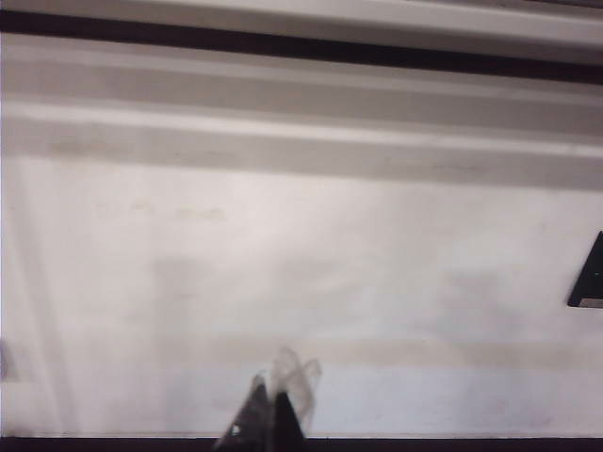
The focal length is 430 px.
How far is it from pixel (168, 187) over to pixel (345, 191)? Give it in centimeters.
14.5 cm
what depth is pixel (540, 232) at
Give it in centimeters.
38.8 cm
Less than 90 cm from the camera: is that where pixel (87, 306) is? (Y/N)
Y
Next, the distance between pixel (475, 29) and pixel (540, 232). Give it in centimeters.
19.1 cm
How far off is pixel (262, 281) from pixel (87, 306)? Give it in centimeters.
16.5 cm
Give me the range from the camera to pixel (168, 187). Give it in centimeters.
35.0 cm
